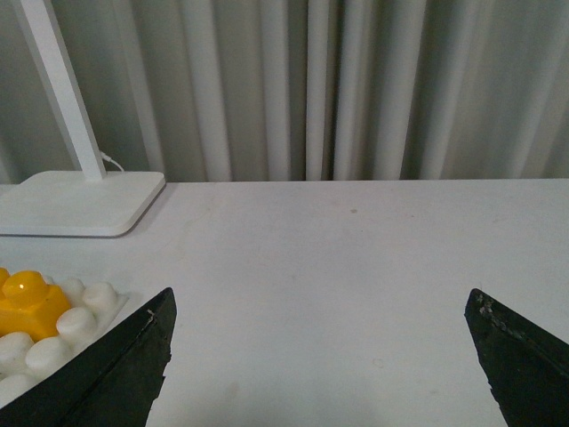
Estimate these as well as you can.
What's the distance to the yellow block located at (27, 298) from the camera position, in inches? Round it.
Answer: 11
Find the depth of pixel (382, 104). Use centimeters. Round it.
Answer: 55
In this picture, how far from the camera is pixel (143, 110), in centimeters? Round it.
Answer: 56
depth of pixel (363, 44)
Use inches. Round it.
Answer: 20
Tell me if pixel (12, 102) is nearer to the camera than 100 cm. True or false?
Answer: true
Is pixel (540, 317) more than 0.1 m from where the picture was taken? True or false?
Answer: true
